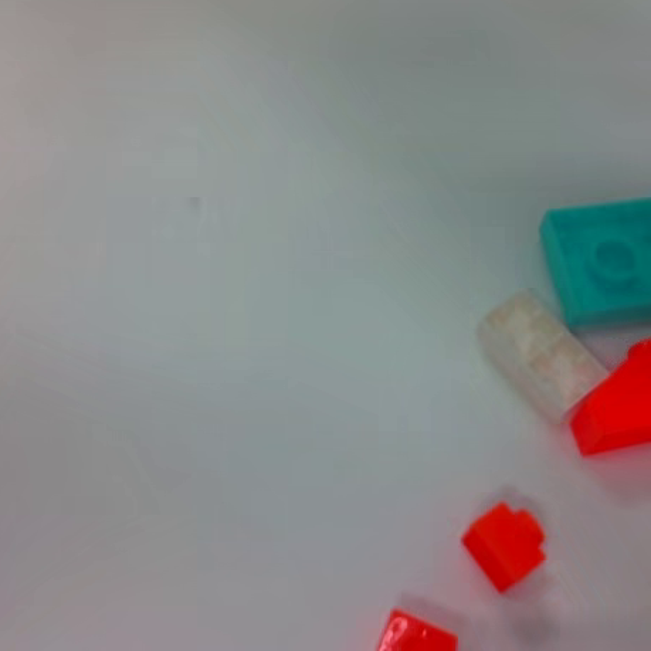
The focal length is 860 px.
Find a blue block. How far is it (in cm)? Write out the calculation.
Pixel: (610, 254)
Opposite edges: (608, 204), (622, 321)
Size in pixels = √((622 - 608)² + (321 - 204)²) = 118 px
Actual size ≈ 3.3 cm
Distance from the camera = focal length · actual size / size in pixels = 860 · 3.3 / 118 = 24.1 cm
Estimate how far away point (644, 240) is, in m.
0.23
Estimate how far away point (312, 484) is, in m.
0.21
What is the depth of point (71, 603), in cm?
18.9
